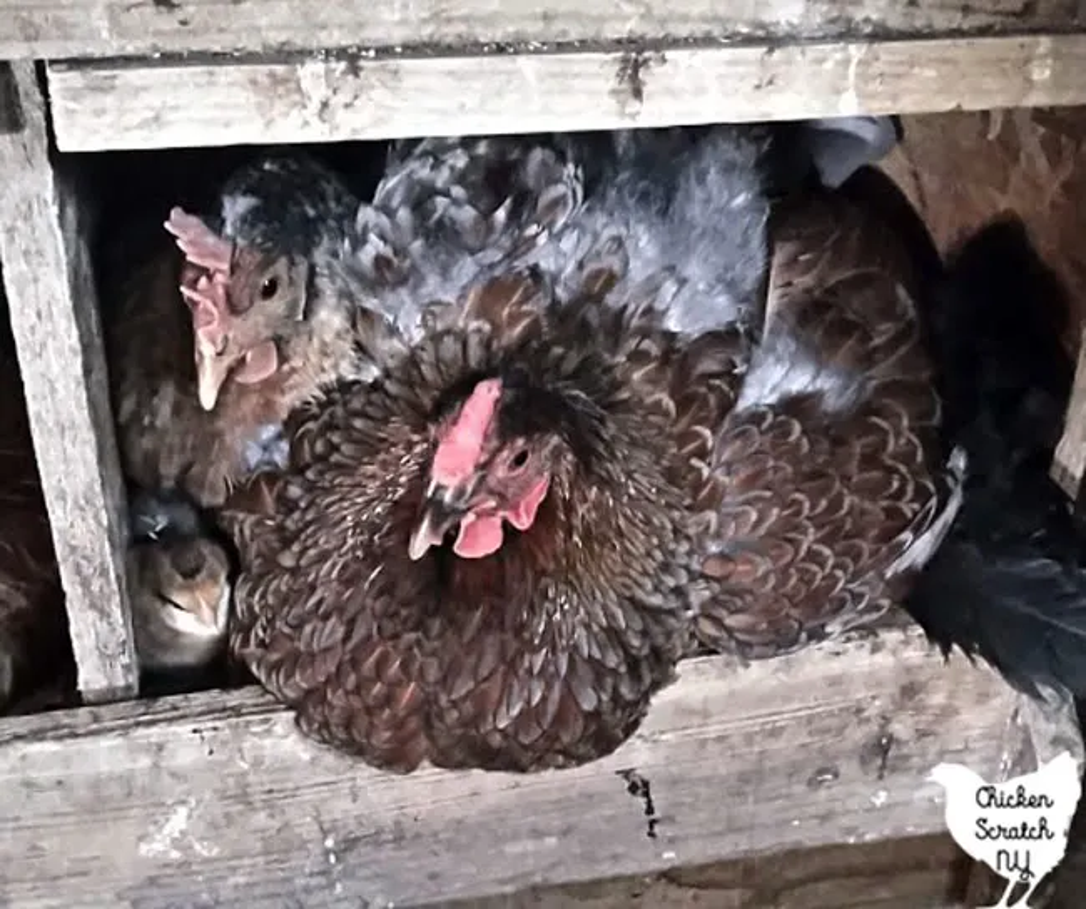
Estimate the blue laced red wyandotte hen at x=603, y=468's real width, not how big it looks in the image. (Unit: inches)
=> Around 8 inches
